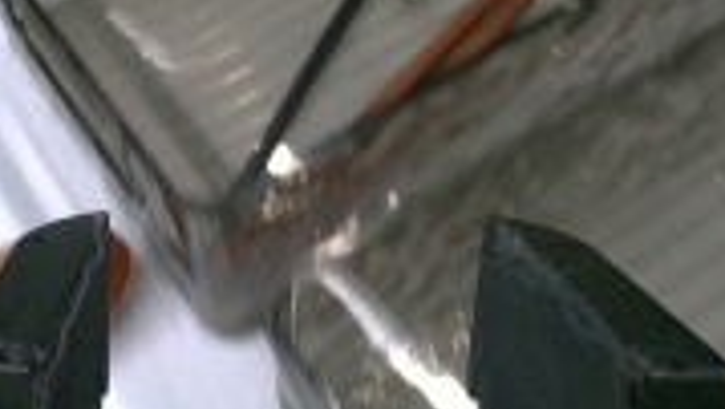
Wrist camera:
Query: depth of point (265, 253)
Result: About 21.3 cm
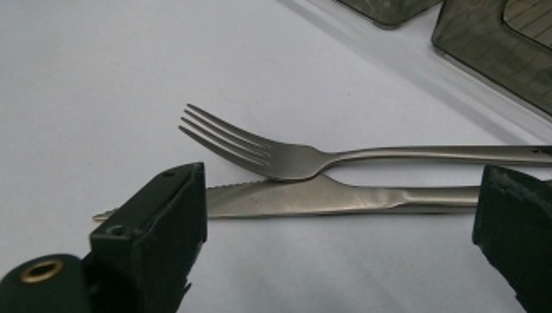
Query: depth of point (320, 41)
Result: About 22.3 cm
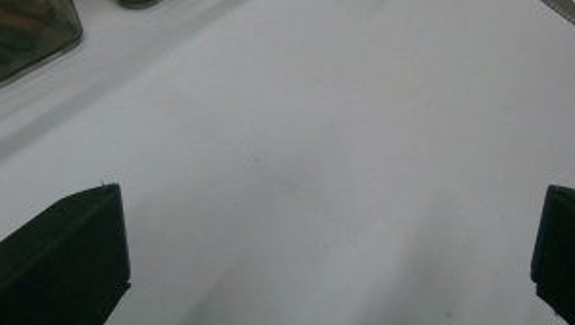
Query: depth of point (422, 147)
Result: About 16.8 cm
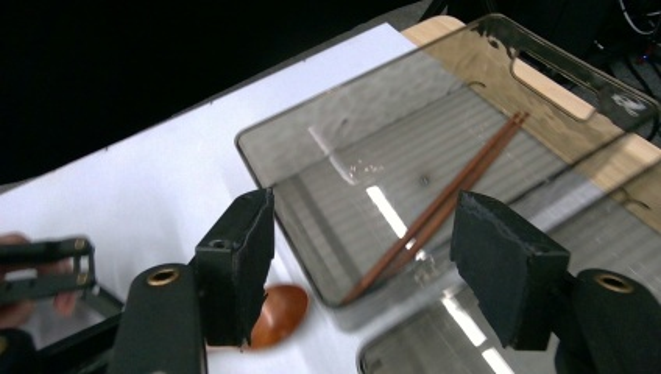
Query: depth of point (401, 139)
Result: About 33.2 cm
